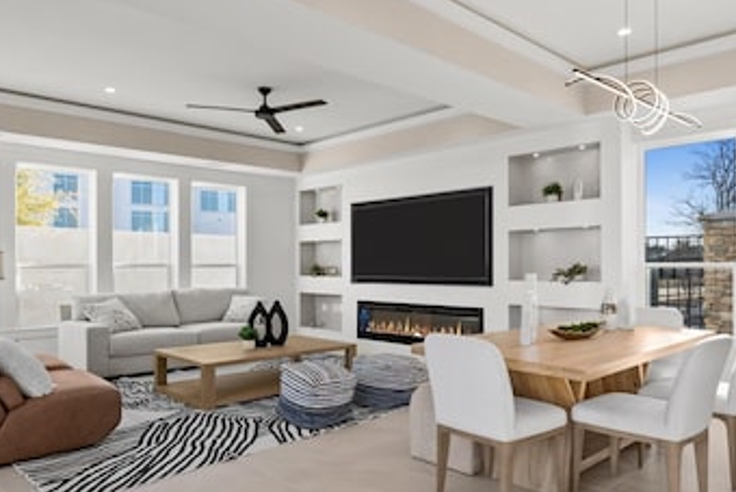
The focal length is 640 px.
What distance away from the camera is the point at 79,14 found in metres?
4.26

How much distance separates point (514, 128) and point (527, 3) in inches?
87.8

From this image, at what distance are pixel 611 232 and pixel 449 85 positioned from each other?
7.05 ft

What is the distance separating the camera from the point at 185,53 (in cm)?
499

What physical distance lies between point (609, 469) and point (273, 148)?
236 inches

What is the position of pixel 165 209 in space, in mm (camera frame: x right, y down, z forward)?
(-2535, -451, 7986)

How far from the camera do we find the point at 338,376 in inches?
177

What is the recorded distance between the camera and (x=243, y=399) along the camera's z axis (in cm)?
503

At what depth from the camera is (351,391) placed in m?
4.59

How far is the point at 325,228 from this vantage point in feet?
28.7

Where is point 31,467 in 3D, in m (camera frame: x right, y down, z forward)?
(-1.87, 1.23, 3.48)

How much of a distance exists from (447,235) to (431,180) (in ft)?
2.21

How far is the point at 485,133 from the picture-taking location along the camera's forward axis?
6494 mm

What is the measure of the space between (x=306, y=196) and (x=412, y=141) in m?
2.46

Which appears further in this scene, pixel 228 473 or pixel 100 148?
pixel 100 148

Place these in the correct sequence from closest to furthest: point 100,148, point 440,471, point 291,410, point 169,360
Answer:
1. point 440,471
2. point 291,410
3. point 169,360
4. point 100,148

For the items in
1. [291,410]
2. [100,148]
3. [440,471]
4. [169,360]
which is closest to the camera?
[440,471]

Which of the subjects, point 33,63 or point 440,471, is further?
point 33,63

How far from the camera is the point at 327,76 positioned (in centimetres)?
567

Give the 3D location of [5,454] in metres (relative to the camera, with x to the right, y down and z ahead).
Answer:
(-2.01, 1.15, 3.47)

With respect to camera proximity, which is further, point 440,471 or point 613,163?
point 613,163

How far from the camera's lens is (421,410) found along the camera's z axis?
3699 millimetres

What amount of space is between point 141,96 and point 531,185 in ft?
13.2
